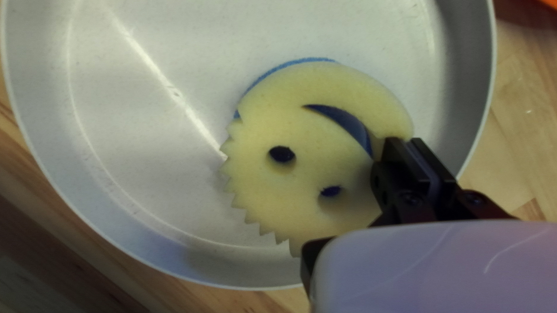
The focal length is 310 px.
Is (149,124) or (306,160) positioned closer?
(306,160)

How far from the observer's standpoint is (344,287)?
66 mm

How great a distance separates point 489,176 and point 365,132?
0.125 meters

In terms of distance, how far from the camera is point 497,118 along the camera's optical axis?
205mm

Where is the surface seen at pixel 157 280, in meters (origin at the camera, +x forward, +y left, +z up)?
(0.224, 0.088, -0.086)

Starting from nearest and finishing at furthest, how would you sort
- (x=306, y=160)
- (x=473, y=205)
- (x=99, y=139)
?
(x=473, y=205) → (x=306, y=160) → (x=99, y=139)

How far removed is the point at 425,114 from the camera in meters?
0.196

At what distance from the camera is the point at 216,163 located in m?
0.194

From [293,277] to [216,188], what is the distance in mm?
79

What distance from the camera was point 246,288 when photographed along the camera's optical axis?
0.659 feet

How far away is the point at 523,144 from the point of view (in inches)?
8.40

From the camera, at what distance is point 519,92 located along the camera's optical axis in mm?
200

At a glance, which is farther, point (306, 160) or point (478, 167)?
point (478, 167)

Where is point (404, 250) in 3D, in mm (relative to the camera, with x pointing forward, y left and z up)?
(72, -30, -21)

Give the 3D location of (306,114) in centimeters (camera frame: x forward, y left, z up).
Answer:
(15.0, -1.4, 2.3)

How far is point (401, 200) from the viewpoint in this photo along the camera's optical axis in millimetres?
111

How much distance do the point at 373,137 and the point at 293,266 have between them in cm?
11.1

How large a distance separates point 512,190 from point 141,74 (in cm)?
26.2

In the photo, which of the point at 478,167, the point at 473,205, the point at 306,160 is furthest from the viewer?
the point at 478,167

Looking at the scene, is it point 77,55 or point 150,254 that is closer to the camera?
point 77,55

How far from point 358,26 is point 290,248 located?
0.134m

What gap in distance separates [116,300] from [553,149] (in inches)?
13.05

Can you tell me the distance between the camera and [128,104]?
0.177 metres
